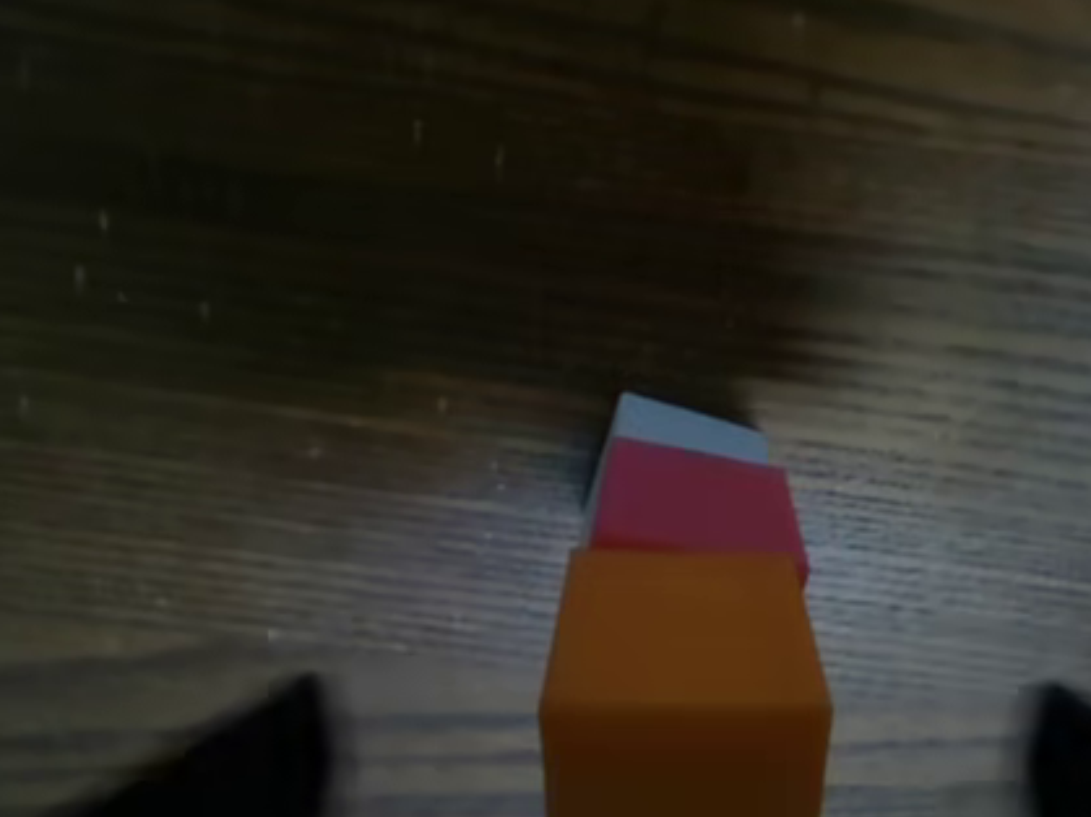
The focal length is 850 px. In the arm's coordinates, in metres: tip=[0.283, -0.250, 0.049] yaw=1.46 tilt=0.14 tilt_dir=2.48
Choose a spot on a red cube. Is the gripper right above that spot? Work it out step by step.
Red cube: pixel (699, 503)
Where the gripper would land: (668, 730)
Offset right in the picture ≈ 0.005 m
Offset up in the picture ≈ 0.018 m
Picture right, in the arm's axes = (cos(yaw), sin(yaw)) = (cos(1.46), sin(1.46)) = (0.111, 0.994)
Picture up, in the arm's axes = (-sin(yaw), cos(yaw)) = (-0.994, 0.111)
Move = offset right × picture right + offset up × picture up = 0.005 × (0.111, 0.994) + 0.018 × (-0.994, 0.111) = (-0.017, 0.007) m
Target = tip + move = (0.283, -0.250) + (-0.017, 0.007) = (0.266, -0.243) m
Length of the move = √((-0.017)² + 0.007²) = 0.018 m
Lined up (within 0.02 m)? 0.018 < 0.02, so yes
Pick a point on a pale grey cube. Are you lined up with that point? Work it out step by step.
Pale grey cube: pixel (686, 430)
Where the gripper would land: (668, 730)
Offset right in the picture ≈ 0.004 m
Offset up in the picture ≈ 0.017 m
Picture right, in the arm's axes = (cos(yaw), sin(yaw)) = (cos(1.46), sin(1.46)) = (0.111, 0.994)
Picture up, in the arm's axes = (-sin(yaw), cos(yaw)) = (-0.994, 0.111)
Move = offset right × picture right + offset up × picture up = 0.004 × (0.111, 0.994) + 0.017 × (-0.994, 0.111) = (-0.016, 0.006) m
Target = tip + move = (0.283, -0.250) + (-0.016, 0.006) = (0.267, -0.244) m
Length of the move = √((-0.016)² + 0.006²) = 0.017 m
Lined up (within 0.02 m)? 0.017 < 0.02, so yes
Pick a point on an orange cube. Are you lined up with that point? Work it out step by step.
Orange cube: pixel (686, 703)
Where the gripper would land: (668, 730)
Offset right in the picture ≈ 0.002 m
Offset up in the picture ≈ 0.017 m
Picture right, in the arm's axes = (cos(yaw), sin(yaw)) = (cos(1.46), sin(1.46)) = (0.111, 0.994)
Picture up, in the arm's axes = (-sin(yaw), cos(yaw)) = (-0.994, 0.111)
Move = offset right × picture right + offset up × picture up = 0.002 × (0.111, 0.994) + 0.017 × (-0.994, 0.111) = (-0.017, 0.004) m
Target = tip + move = (0.283, -0.250) + (-0.017, 0.004) = (0.266, -0.246) m
Length of the move = √((-0.017)² + 0.004²) = 0.017 m
Lined up (within 0.02 m)? 0.017 < 0.02, so yes
